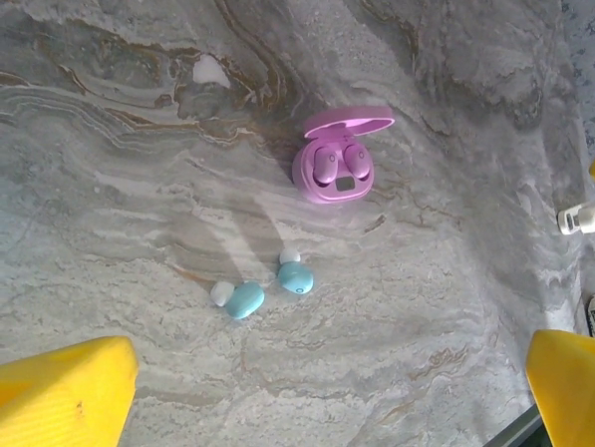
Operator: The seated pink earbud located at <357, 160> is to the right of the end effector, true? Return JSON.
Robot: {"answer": true}
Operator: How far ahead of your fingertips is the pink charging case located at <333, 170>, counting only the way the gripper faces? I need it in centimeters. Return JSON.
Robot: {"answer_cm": 15.7}
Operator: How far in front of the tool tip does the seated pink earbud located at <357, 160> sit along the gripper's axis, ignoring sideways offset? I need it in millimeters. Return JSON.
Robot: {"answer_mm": 170}
